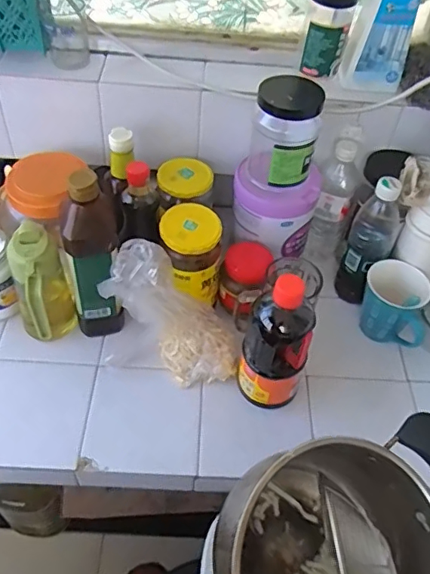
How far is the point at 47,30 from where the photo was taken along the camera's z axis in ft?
2.297

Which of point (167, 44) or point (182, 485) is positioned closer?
point (182, 485)

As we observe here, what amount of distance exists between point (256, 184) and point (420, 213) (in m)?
0.235

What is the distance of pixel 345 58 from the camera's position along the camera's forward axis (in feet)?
2.413

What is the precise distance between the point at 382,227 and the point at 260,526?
440mm

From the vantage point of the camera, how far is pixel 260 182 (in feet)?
2.438

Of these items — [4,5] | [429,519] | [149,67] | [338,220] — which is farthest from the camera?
[338,220]

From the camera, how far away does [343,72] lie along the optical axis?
74.1cm

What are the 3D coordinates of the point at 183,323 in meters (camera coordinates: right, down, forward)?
(-0.044, 0.051, 0.742)

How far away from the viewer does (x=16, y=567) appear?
48.80 inches

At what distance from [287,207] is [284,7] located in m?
0.294

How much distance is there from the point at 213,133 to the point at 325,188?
0.196m

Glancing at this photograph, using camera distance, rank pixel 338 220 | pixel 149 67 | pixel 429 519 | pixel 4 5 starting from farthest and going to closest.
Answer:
pixel 338 220, pixel 149 67, pixel 4 5, pixel 429 519

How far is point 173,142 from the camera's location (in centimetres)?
80.7

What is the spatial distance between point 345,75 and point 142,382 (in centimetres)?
52.8

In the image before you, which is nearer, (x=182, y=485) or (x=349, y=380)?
(x=182, y=485)

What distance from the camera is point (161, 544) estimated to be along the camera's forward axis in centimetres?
123.7

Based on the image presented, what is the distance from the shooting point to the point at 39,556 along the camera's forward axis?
1248 mm

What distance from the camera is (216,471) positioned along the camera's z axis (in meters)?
0.674

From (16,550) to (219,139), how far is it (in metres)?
1.061

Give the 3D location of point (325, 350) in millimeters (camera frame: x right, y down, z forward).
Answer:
(173, 98, 824)

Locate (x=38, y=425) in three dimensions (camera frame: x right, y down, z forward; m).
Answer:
(-0.234, 0.182, 0.701)

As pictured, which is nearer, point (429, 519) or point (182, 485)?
point (429, 519)
